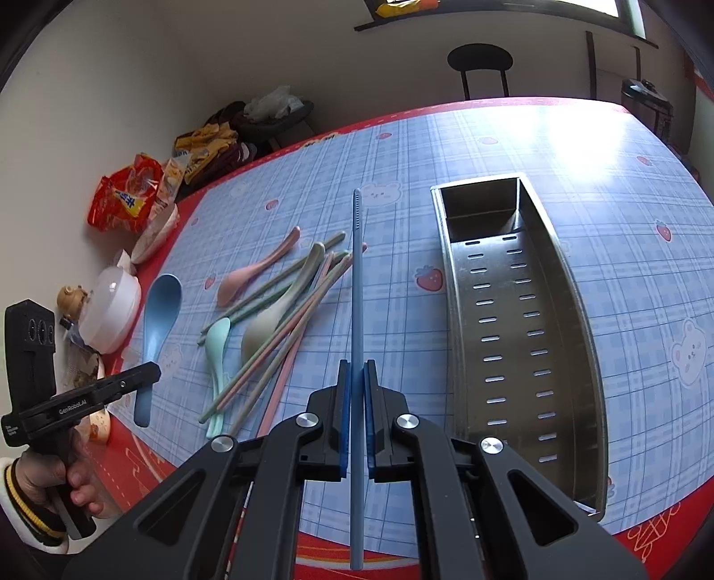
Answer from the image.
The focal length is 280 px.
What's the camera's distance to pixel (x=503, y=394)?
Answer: Somewhere near 16.5 cm.
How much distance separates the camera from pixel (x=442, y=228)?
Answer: Estimated at 21.0 cm.
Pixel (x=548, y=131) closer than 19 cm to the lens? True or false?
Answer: false
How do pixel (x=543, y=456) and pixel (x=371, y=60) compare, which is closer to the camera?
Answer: Going with pixel (x=543, y=456).
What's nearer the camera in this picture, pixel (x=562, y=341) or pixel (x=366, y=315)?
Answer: Going with pixel (x=562, y=341).
